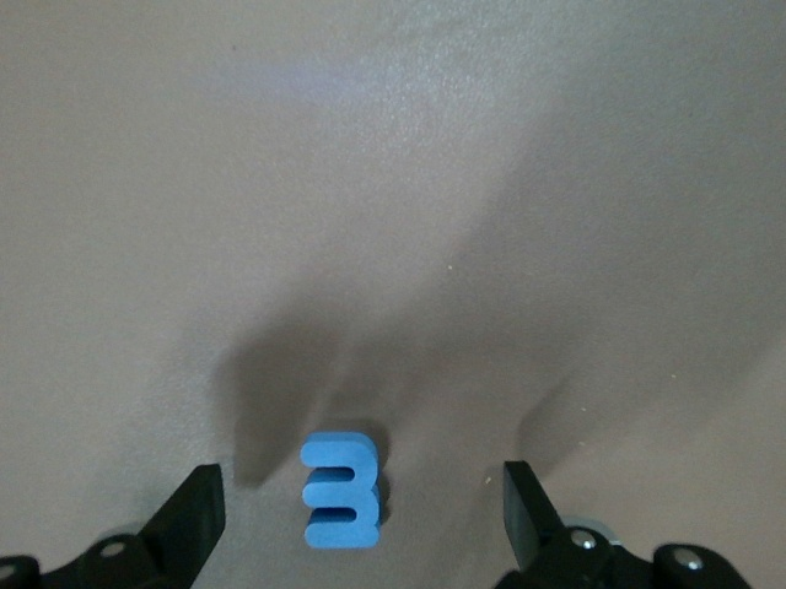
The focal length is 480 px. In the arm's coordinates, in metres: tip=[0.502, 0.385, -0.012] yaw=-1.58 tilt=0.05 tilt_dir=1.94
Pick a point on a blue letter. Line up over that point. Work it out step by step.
Blue letter: at (342, 487)
Going straight down, the gripper lands at: (364, 469)
Offset right in the picture ≈ -0.006 m
Offset up in the picture ≈ 0.001 m
Picture right, in the arm's axes = (cos(yaw), sin(yaw)) = (cos(-1.58), sin(-1.58)) = (-0.009, -1.000)
Picture up, in the arm's axes = (-sin(yaw), cos(yaw)) = (1.000, -0.009)
Move = offset right × picture right + offset up × picture up = -0.006 × (-0.009, -1.000) + 0.001 × (1.000, -0.009) = (0.001, 0.006) m
New position = tip + move = (0.502, 0.385) + (0.001, 0.006) = (0.503, 0.391) m
Length of the move = √(0.001² + 0.006²) = 0.006 m
Lined up to begin with (within 0.02 m)? 0.006 < 0.02, so yes
